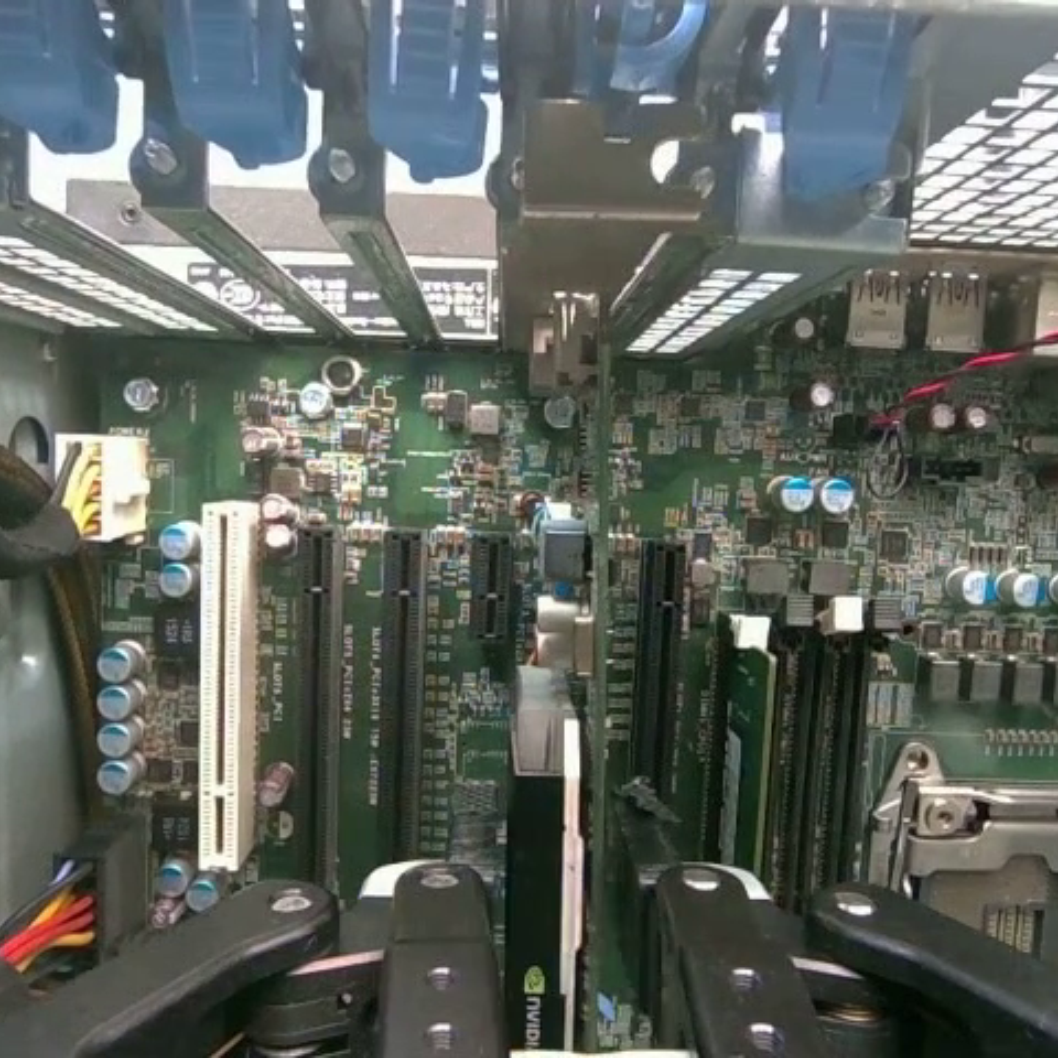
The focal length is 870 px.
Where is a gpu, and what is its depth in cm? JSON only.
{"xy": [543, 882], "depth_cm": 13.5}
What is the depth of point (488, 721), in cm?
21.4
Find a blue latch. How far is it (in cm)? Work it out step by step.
Pixel: (426, 91)
Opposite edges: (369, 91), (481, 91)
Span in the image = 481 - 369 = 112 px
True span ~ 1.1 cm
Depth = focal length * true span / span in the image = 870 * 1.1 / 112 = 8.5 cm
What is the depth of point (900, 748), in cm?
21.5
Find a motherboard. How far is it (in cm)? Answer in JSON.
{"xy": [448, 439], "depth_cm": 20.9}
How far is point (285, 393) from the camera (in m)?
0.21
